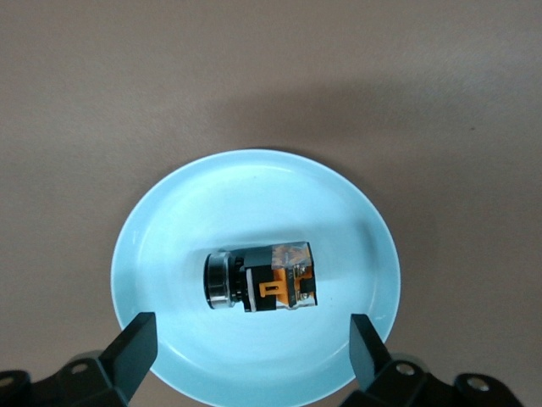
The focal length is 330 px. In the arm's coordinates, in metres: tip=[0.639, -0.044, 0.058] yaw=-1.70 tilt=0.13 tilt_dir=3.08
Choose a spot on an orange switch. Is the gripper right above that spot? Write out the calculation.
Orange switch: pixel (263, 277)
Spot straight below the gripper: (255, 304)
Error right in the picture ≈ 0.005 m
Error up in the picture ≈ 0.016 m
Picture right, in the arm's axes = (cos(yaw), sin(yaw)) = (cos(-1.70), sin(-1.70)) = (-0.129, -0.992)
Picture up, in the arm's axes = (-sin(yaw), cos(yaw)) = (0.992, -0.129)
Move = error right * picture right + error up * picture up = 0.005 * (-0.129, -0.992) + 0.016 * (0.992, -0.129) = (0.015, -0.007) m
Target = tip + move = (0.639, -0.044) + (0.015, -0.007) = (0.654, -0.051) m
Distance to move = sqrt(0.015^2 + (-0.007)^2) = 0.017 m
Lined up (within 0.02 m)? 0.017 < 0.02, so yes
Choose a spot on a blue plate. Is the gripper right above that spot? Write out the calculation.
Blue plate: pixel (169, 220)
Spot straight below the gripper: (255, 304)
Error right in the picture ≈ -0.055 m
Error up in the picture ≈ 0.043 m
Picture right, in the arm's axes = (cos(yaw), sin(yaw)) = (cos(-1.70), sin(-1.70)) = (-0.129, -0.992)
Picture up, in the arm's axes = (-sin(yaw), cos(yaw)) = (0.992, -0.129)
Move = error right * picture right + error up * picture up = -0.055 * (-0.129, -0.992) + 0.043 * (0.992, -0.129) = (0.050, 0.049) m
Target = tip + move = (0.639, -0.044) + (0.050, 0.049) = (0.689, 0.005) m
Distance to move = sqrt(0.050^2 + 0.049^2) = 0.070 m
Lined up (within 0.02 m)? 0.070 >= 0.02, so no
